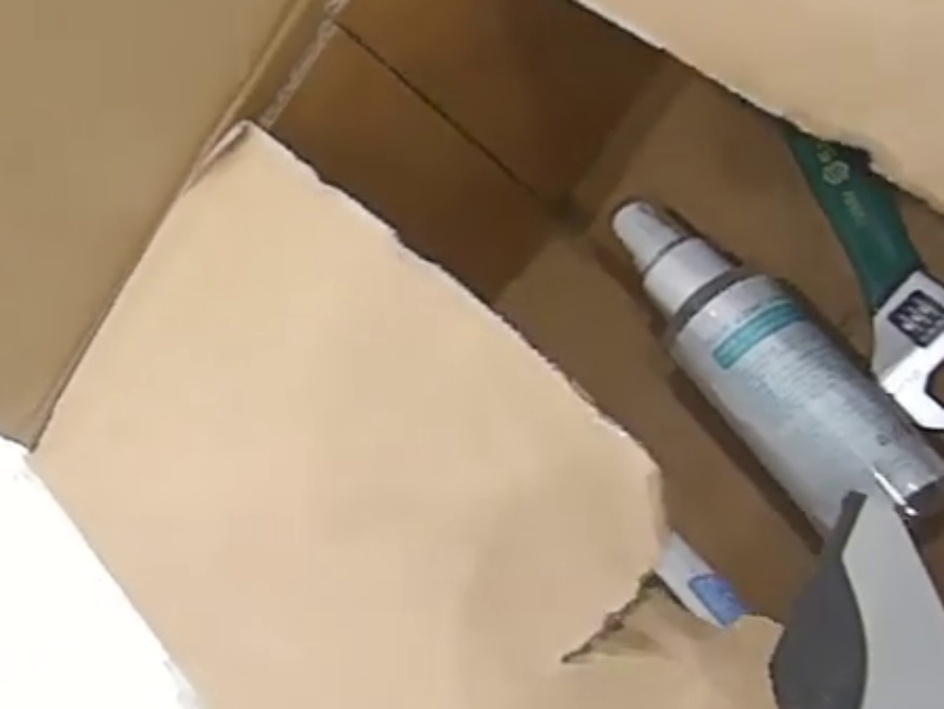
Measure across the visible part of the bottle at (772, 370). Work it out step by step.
Physical size ~ 4.0 cm
Opposite edges: (724, 417), (821, 324)
Size in the image = sqrt((821 - 724)**2 + (417 - 324)**2) = 134 px
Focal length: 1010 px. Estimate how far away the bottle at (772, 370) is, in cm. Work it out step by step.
Depth = focal length * physical size / size in the image = 1010 * 4.0 / 134 = 30.1 cm
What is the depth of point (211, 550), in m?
0.253
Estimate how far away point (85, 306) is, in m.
0.306
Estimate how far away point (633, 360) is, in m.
0.364
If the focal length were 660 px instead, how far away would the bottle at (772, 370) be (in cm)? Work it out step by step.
Depth = focal length * physical size / size in the image = 660 * 4.0 / 134 = 19.7 cm
